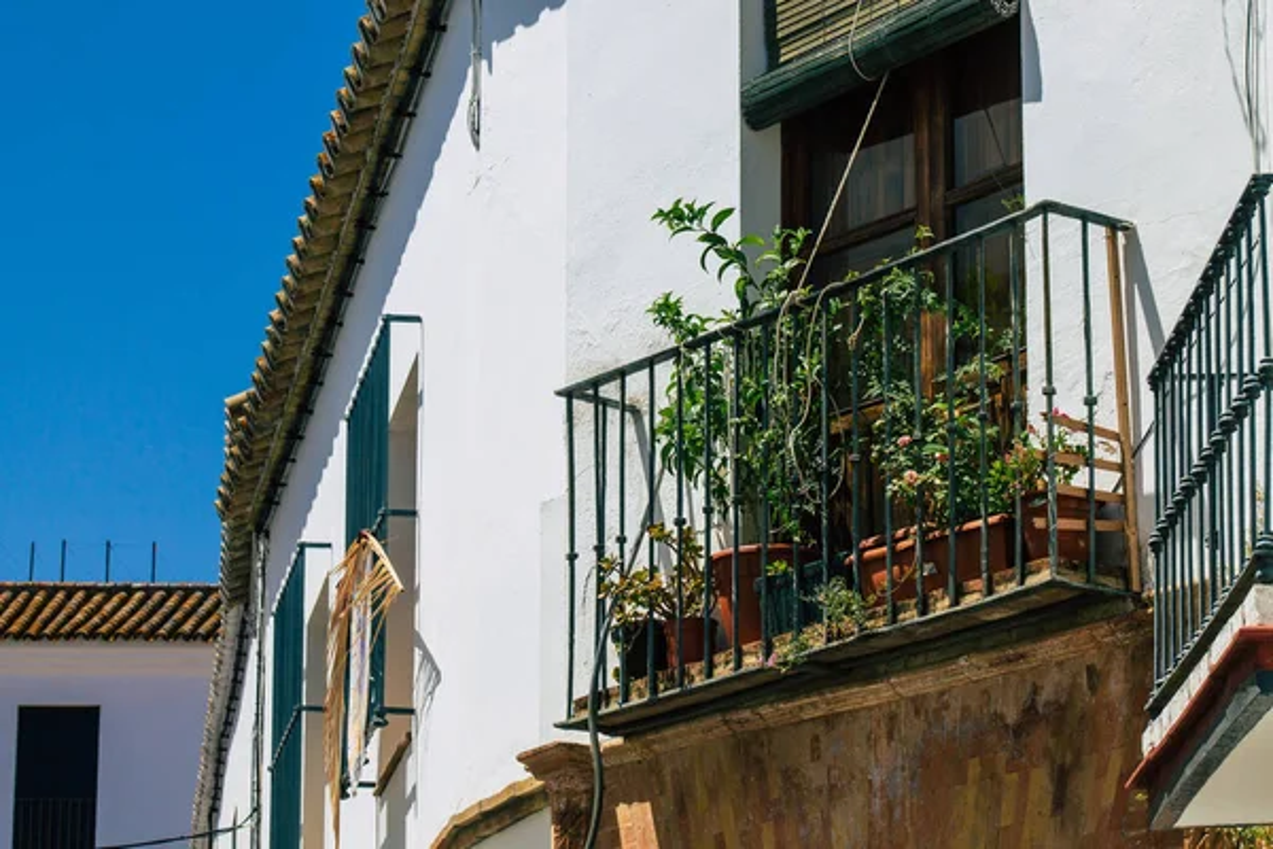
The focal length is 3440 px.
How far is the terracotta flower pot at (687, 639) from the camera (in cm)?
951.6
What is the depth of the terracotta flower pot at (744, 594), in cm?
936.9
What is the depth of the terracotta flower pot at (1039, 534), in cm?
816.1
